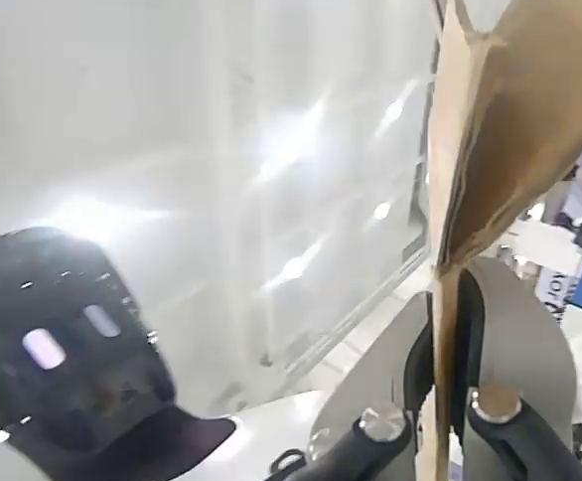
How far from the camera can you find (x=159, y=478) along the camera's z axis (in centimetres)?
40.6

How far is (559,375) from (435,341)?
1.16 inches

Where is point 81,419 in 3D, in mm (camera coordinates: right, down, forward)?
(-171, 150, 436)

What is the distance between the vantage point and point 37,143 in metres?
3.60

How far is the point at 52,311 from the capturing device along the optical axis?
0.46 m

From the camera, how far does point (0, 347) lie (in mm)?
446

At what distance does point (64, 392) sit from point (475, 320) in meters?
0.42

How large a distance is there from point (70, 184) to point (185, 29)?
1.40 metres

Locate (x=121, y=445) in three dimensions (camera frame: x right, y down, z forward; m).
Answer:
(-0.141, 0.174, 0.433)

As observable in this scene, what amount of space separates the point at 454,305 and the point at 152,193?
13.679 feet

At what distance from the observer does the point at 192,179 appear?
14.052 ft

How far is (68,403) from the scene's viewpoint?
0.44m

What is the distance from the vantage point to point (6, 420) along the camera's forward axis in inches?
17.49

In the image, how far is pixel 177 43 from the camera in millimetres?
3958

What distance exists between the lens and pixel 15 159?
3544 mm

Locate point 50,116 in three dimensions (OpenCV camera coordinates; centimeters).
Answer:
(-150.3, -78.5, 360.3)
